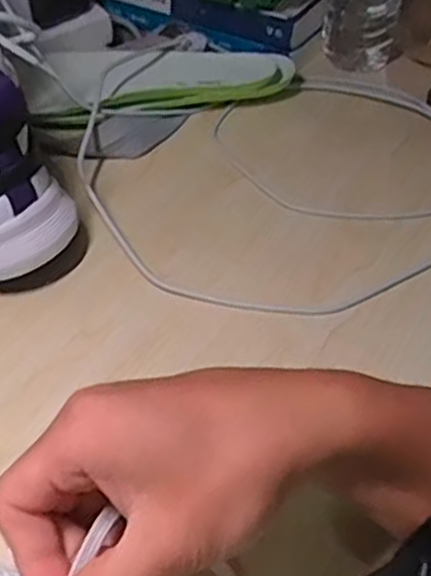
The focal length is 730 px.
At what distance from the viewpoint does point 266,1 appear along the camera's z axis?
0.625 metres

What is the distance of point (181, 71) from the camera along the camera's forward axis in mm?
611

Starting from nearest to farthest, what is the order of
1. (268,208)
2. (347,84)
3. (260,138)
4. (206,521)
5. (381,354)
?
(206,521) < (381,354) < (268,208) < (260,138) < (347,84)

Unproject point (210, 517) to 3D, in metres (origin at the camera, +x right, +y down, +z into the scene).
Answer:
(-0.002, 0.075, 0.239)

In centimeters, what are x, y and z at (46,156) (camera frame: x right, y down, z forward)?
(-13.0, -10.2, 56.2)

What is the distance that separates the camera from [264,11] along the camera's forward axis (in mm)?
633

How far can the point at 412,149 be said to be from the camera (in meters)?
0.561

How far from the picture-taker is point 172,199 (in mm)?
513

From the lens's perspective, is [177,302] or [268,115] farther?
[268,115]

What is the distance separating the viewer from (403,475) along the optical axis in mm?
268

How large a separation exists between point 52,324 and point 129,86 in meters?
0.256

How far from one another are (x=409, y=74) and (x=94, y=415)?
0.507 meters

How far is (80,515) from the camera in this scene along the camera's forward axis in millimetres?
276

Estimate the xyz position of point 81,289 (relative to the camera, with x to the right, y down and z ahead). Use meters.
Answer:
(-0.082, 0.001, 0.450)

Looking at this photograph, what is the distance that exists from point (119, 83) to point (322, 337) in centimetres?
31.3

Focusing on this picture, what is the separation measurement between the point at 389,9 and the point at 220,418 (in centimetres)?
51.5

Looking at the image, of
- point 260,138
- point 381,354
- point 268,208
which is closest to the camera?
point 381,354

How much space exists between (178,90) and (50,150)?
0.364 ft

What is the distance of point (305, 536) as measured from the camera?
0.335 metres

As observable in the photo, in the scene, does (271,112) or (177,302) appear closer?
(177,302)

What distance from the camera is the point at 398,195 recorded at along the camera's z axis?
20.68 inches

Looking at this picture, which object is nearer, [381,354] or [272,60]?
[381,354]

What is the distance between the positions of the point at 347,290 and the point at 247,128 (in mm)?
192
